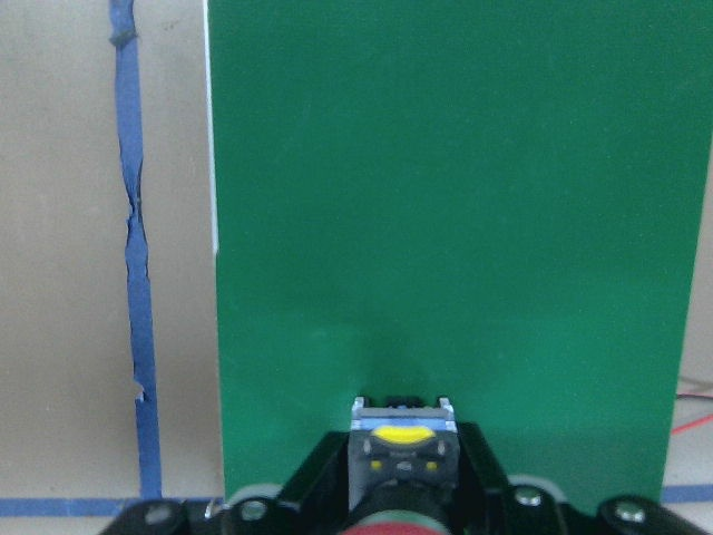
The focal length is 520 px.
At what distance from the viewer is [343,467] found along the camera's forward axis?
0.14 meters

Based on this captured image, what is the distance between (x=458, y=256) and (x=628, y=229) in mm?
53

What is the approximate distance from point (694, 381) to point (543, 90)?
7.20 inches

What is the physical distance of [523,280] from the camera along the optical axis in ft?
0.53

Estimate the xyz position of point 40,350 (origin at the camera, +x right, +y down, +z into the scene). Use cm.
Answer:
(-14.2, 3.7, 23.0)

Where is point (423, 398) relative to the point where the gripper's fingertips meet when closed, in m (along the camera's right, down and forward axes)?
(0.009, -0.015, 0.007)

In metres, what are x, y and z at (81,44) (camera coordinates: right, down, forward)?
(-0.111, -0.089, 0.206)

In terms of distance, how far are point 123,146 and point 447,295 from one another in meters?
0.15

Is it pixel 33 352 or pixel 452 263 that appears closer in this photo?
pixel 452 263

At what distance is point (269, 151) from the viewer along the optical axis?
14.8 cm

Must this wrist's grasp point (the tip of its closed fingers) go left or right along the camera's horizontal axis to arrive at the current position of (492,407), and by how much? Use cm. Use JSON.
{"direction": "right", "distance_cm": 3.2}

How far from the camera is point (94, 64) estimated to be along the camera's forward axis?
0.21 metres

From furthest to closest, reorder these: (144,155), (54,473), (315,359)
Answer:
(54,473)
(144,155)
(315,359)

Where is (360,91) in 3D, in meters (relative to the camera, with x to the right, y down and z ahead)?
(0.000, -0.050, 0.147)

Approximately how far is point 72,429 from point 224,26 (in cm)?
19.7

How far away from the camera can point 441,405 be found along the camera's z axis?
0.530ft

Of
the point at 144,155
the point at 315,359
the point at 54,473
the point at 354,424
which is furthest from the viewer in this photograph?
the point at 54,473

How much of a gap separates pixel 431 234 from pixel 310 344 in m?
0.05

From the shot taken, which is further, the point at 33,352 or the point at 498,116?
the point at 33,352

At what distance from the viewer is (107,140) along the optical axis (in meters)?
0.21

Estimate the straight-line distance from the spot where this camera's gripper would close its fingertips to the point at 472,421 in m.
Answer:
0.03

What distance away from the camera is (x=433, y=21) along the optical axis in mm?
145

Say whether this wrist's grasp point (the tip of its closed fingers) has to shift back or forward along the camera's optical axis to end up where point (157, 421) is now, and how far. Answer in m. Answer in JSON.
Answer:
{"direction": "forward", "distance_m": 0.081}

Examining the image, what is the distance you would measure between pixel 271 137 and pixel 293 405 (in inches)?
3.26

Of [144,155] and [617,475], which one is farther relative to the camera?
[144,155]

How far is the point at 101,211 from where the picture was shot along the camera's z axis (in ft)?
0.72

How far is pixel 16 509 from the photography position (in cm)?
24.6
